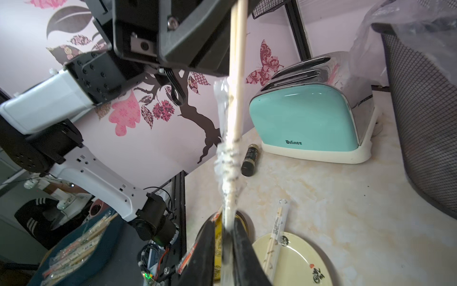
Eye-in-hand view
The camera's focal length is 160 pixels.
| lateral gap from the fingertips to the small dark bottle seen at (249,160) | Right by 0.081 m. |
| the teal toaster seen at (308,118) left-right offset relative to the gripper | Right by 0.188 m. |
| remaining TCP advance to the teal toaster seen at (308,118) | 0.274 m. |
| forward TCP travel left to the small dark bottle seen at (249,160) | 0.366 m. |
